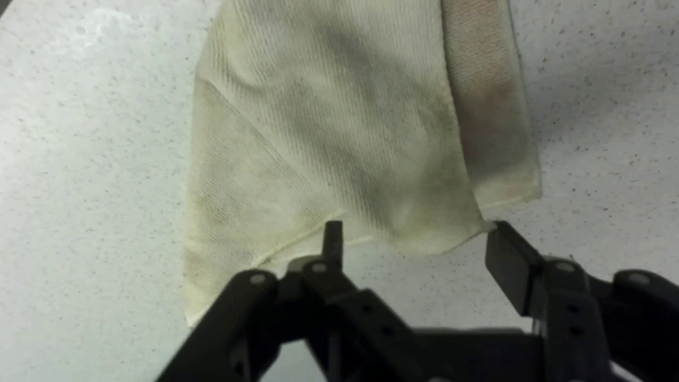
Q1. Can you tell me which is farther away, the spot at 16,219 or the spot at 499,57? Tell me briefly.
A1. The spot at 16,219 lies farther out.

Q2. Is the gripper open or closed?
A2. The gripper is open.

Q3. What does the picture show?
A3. A robot gripper is positioned over a rumpled, folded piece of fabric on a pale speckled surface.

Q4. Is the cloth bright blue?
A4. No, it's cream or beige.

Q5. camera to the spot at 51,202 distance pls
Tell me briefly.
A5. Depth: 26.6 centimetres.

